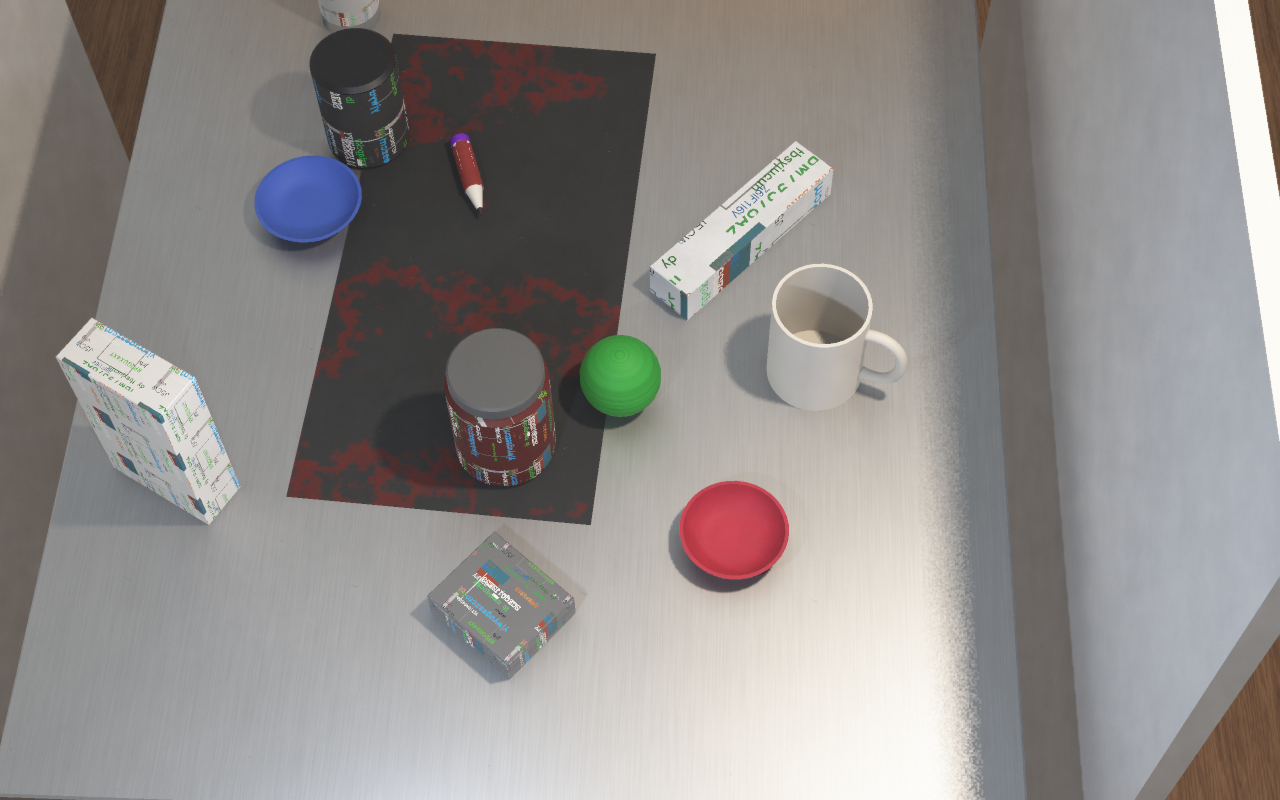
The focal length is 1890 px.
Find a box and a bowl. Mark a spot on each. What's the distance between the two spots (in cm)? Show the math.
Box: at (501, 604), depth ≈ 144.8 cm
Bowl: at (308, 198), depth ≈ 167.7 cm
Offset in the image plane ≈ 38.4 cm
Depth offset = 167.7 - 144.8 = 22.9 cm
Straight-line distance = √(offset in the image plane² + depth offset²) = √(38.4² + 22.9²) = 44.7 cm
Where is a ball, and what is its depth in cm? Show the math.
Pixel: (620, 375)
Edge pixels: (620, 335), (620, 416)
Apparent span = 416 - 335 = 81 px
Physical span ≈ 6.5 cm
Distance = focal length × physical span / apparent span = 1890 × 6.5 / 81 = 151.7 cm
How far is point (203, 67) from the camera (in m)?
1.761
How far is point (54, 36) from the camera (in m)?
2.077
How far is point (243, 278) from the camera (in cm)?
164.0
